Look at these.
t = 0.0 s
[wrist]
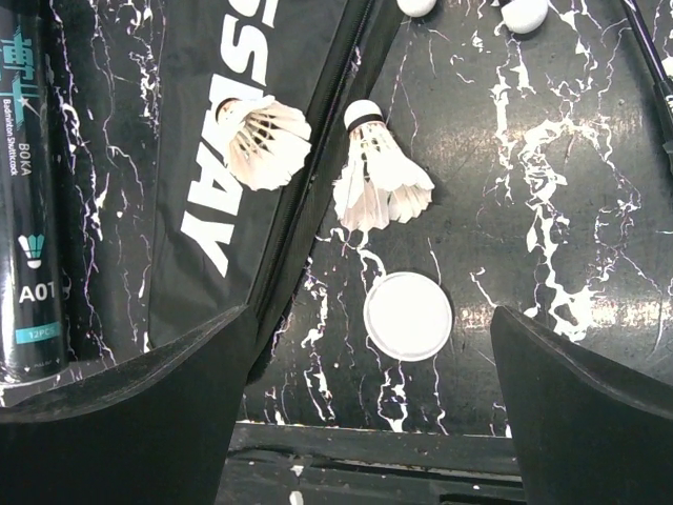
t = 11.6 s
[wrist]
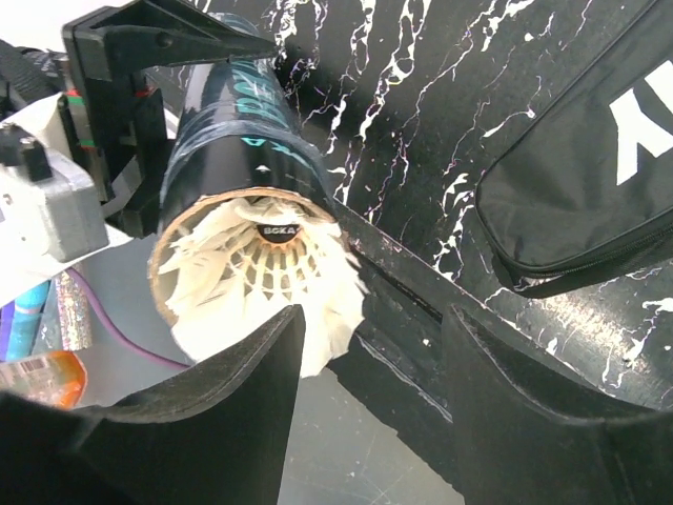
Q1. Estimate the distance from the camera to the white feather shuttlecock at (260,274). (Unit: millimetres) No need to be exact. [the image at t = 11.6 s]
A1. It's roughly 163 mm from the lens.

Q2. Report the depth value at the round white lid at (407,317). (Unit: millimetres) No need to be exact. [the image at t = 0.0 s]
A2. Somewhere near 333 mm.

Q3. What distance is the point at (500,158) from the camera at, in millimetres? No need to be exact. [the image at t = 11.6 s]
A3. 339 mm or so.

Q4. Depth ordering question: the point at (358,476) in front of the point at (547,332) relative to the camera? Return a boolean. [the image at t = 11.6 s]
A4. False

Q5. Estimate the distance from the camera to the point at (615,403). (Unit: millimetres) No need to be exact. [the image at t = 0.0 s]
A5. Roughly 69 mm from the viewpoint.

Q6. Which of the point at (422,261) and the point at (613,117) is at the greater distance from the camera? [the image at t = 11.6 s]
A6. The more distant is the point at (422,261).

